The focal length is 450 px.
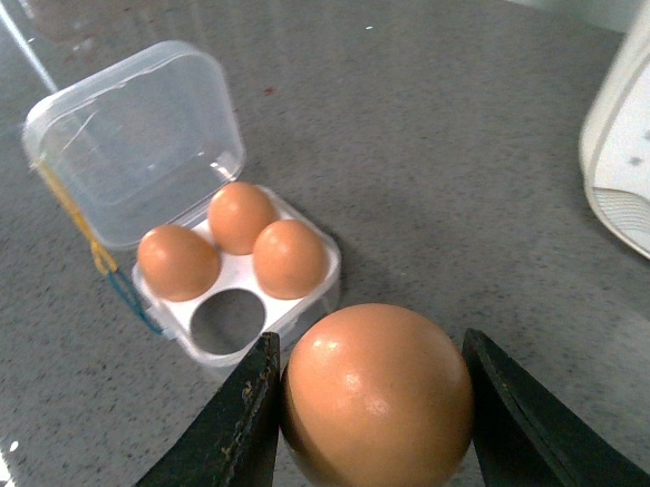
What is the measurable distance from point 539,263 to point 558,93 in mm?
191

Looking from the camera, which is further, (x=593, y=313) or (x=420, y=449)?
(x=593, y=313)

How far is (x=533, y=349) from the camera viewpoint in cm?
24.6

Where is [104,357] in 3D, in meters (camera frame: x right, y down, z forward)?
(-0.138, 0.071, 0.275)

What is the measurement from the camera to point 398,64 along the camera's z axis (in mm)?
450

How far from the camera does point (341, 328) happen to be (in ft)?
0.291

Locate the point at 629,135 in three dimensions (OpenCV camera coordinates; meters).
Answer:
(0.154, -0.055, 0.223)

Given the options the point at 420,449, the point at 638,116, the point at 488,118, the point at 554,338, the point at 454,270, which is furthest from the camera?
the point at 488,118

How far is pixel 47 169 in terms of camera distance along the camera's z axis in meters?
0.205

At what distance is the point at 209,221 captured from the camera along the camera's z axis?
27.5 centimetres

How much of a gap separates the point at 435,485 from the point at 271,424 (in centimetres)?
3.2

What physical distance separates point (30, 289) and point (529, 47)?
487 mm

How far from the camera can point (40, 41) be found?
1.980 feet

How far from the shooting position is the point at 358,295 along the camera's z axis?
0.929 ft

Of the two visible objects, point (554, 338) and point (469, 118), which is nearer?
point (554, 338)

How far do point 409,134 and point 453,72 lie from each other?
101 millimetres

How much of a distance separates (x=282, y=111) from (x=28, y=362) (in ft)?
0.943

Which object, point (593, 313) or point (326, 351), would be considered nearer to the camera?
point (326, 351)

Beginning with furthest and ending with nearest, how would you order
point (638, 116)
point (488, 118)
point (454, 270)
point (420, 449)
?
point (488, 118) → point (454, 270) → point (638, 116) → point (420, 449)

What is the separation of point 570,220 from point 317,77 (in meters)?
0.278

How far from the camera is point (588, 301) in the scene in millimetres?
259

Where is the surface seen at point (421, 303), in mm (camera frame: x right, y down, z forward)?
(60, 37, 273)

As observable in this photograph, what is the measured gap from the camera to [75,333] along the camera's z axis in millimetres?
288
